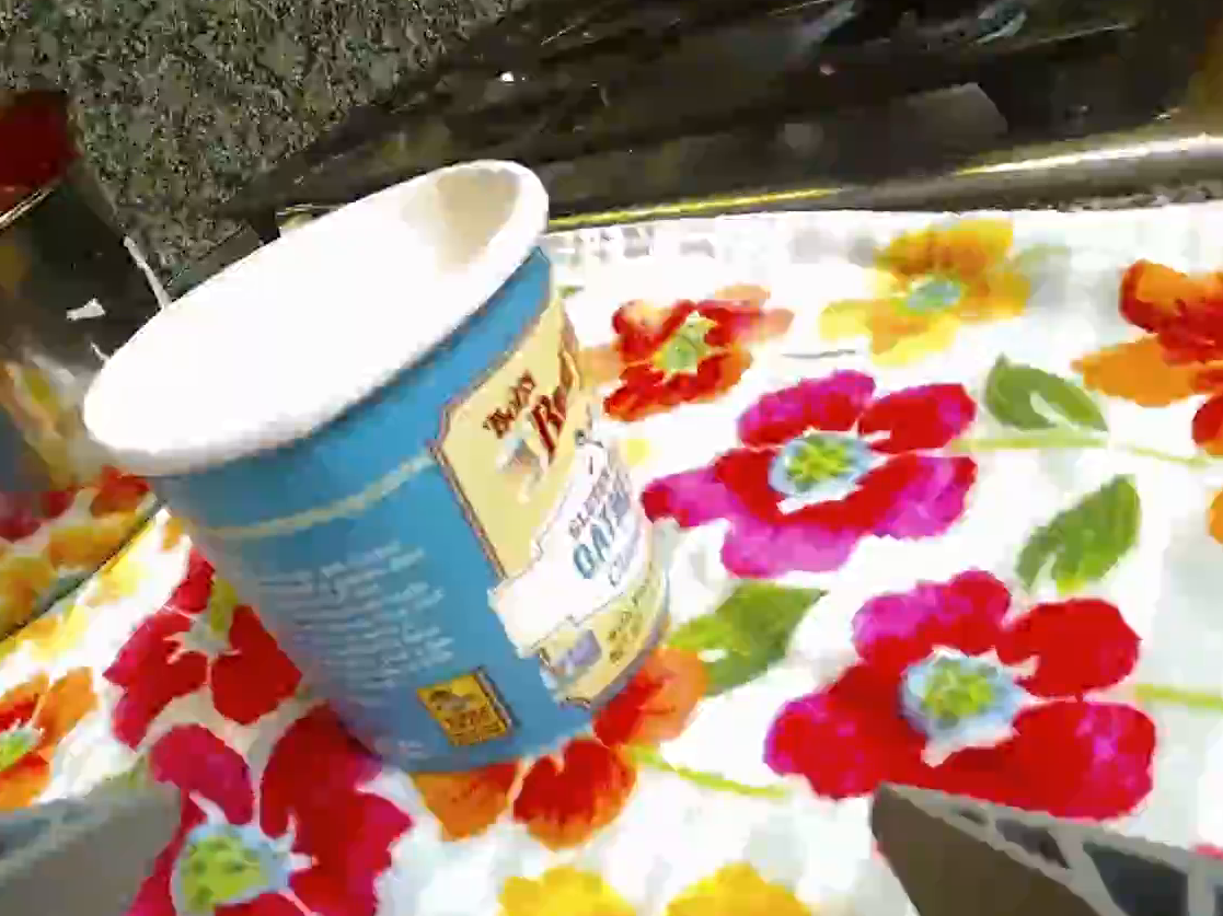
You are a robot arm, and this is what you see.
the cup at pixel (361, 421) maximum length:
4 inches
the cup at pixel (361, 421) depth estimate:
6 inches
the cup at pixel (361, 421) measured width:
3 inches
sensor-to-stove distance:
11 inches
